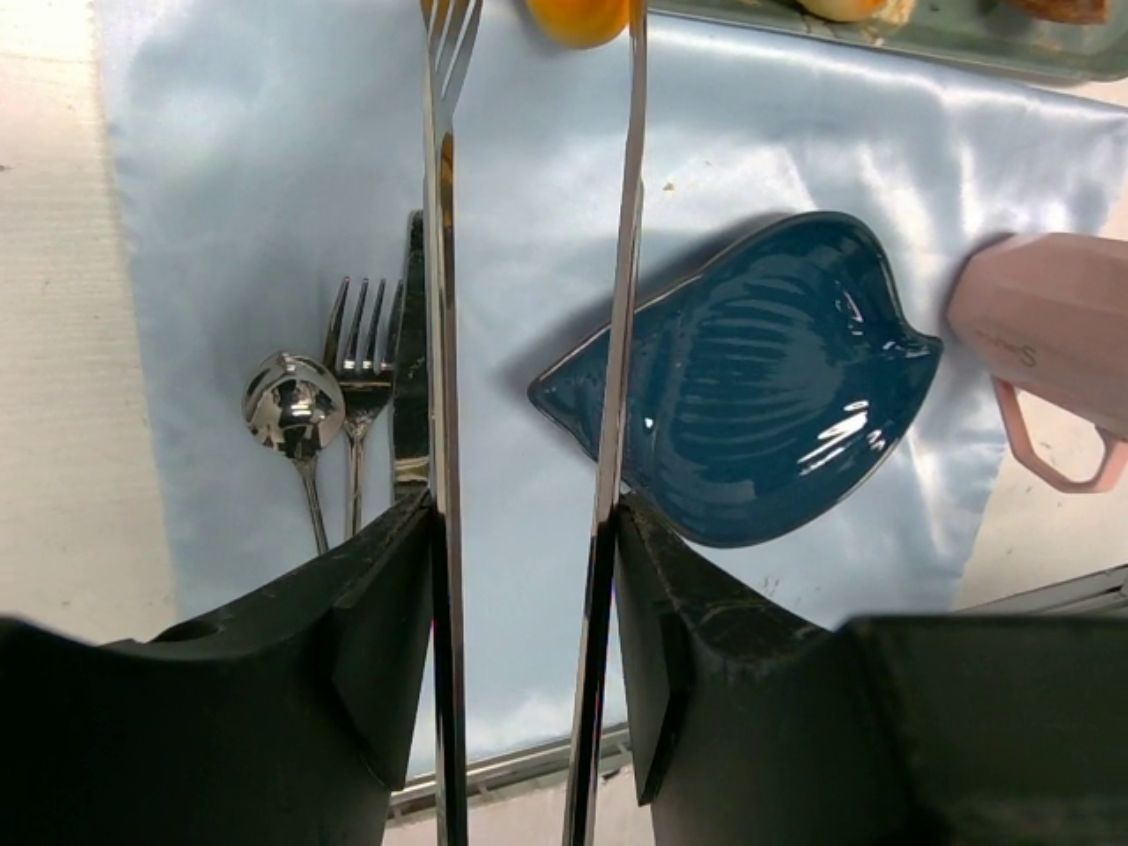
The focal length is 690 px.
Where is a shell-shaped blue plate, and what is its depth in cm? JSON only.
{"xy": [781, 371], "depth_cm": 31.7}
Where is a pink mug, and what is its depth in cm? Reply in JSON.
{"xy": [1040, 300], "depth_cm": 32.0}
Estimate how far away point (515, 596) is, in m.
0.340
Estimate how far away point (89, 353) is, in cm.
22.2
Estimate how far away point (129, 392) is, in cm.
23.1
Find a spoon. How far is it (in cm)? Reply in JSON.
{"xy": [291, 400], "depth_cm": 23.5}
